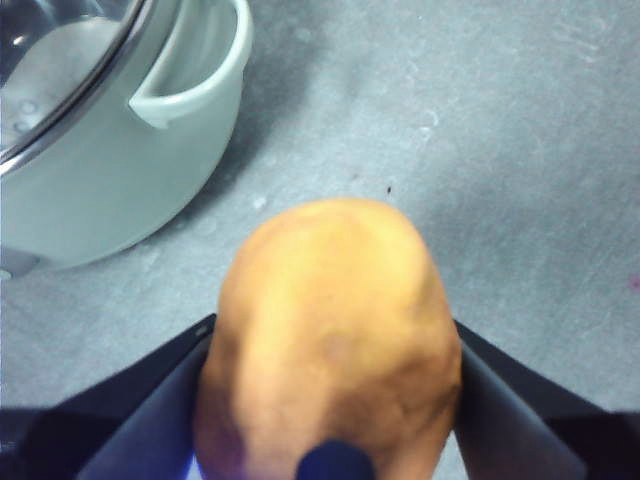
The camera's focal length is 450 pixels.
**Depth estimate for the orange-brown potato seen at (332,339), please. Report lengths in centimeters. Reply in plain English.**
Estimated at 8.2 centimeters.

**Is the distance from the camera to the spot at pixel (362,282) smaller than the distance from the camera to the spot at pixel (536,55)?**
yes

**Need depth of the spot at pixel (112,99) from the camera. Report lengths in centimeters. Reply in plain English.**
Depth: 18.1 centimeters.

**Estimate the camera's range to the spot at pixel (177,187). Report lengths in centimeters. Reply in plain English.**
The depth is 25.7 centimeters.

